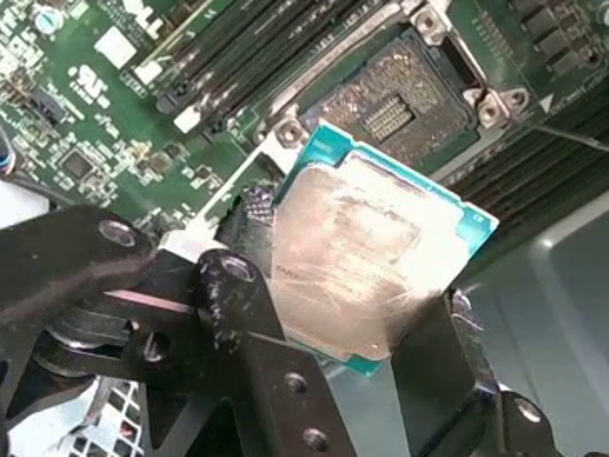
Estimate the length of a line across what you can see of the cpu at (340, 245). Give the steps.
True size: about 4.1 cm
Edge pixels: (272, 207), (430, 297)
Size in the image = sqrt((430 - 272)^2 + (297 - 207)^2) = 182 px
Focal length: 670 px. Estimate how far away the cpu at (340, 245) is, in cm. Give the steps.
Distance from the camera = focal length * true size / size in the image = 670 * 4.1 / 182 = 15.1 cm
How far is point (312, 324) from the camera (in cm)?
15.4
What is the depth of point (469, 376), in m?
0.13
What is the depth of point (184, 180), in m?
0.30
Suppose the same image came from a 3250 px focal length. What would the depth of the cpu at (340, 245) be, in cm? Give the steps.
Distance from the camera = focal length * true size / size in the image = 3250 * 4.1 / 182 = 73.2 cm
